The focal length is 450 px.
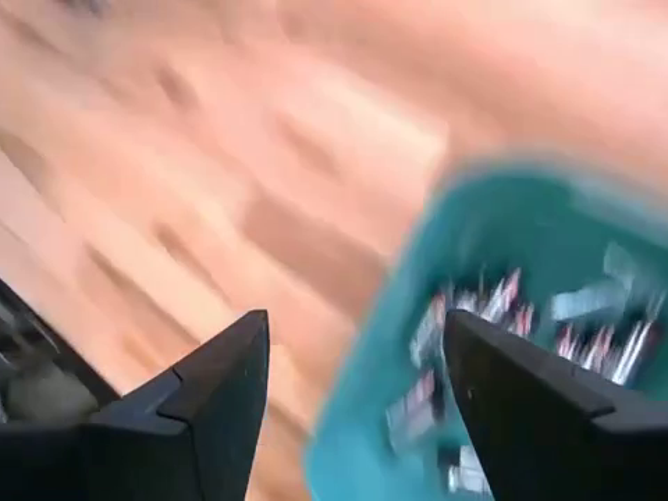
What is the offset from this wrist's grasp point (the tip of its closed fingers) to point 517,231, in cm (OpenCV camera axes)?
(9.9, -2.9, 15.4)

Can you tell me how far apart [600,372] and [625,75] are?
158 mm

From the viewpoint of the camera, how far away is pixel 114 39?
1.176ft

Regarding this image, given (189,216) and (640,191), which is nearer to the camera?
(640,191)

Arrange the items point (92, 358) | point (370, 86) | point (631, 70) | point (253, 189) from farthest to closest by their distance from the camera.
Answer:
point (92, 358) → point (253, 189) → point (370, 86) → point (631, 70)

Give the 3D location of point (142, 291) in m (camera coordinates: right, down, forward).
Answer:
(-0.158, 0.034, 0.367)

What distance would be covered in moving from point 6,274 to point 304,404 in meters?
0.329

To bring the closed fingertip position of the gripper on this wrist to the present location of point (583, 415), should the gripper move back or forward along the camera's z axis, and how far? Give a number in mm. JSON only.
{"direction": "back", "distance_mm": 49}

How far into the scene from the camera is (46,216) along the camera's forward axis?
40.1cm

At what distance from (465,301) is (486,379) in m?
0.199

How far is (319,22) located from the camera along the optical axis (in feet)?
0.974

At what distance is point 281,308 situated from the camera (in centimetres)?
32.2

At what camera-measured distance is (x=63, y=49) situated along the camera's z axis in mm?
379

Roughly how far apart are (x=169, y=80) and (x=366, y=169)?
175 mm

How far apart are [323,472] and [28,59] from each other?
0.433m

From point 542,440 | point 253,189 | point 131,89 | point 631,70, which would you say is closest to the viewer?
point 542,440

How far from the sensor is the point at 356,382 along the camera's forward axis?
30.6cm

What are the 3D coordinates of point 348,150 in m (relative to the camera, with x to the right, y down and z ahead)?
(0.009, -0.065, 0.297)

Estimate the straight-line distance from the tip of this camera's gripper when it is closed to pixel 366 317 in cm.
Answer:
19.3

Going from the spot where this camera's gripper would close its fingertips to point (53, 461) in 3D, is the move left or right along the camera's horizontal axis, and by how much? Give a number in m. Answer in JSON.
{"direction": "left", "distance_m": 0.029}

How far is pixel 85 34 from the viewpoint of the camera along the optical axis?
14.54 inches

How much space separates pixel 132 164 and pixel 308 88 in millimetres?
163

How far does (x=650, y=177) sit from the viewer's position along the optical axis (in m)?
0.240

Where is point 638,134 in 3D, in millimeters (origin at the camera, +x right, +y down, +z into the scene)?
(159, -61, 240)

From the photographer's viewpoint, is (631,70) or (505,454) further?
(631,70)

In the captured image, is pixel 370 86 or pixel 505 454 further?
pixel 370 86

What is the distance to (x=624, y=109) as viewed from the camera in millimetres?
241
